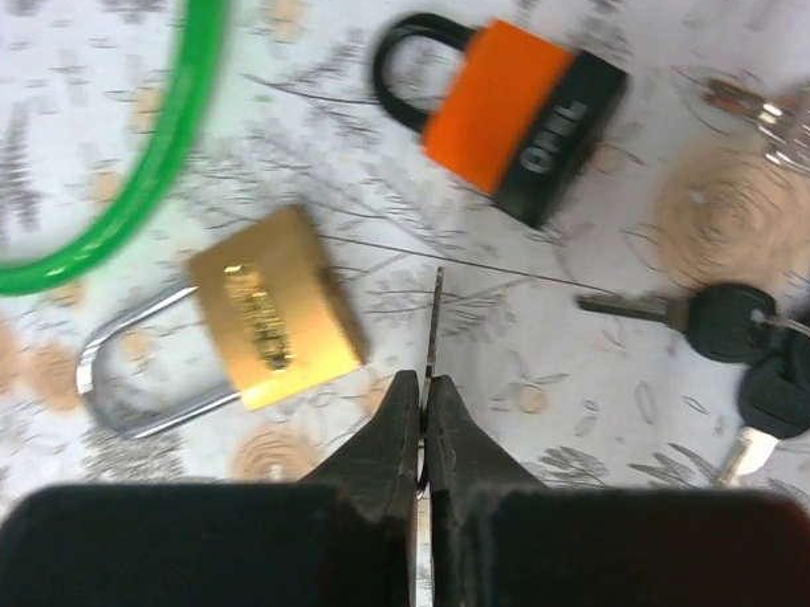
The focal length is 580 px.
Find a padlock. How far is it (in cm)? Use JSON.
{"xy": [512, 130], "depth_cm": 15.1}
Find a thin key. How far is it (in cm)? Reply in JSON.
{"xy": [719, 318], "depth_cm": 15.9}
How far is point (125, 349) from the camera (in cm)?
22.2
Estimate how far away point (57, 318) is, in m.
0.229
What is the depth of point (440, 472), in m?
0.086
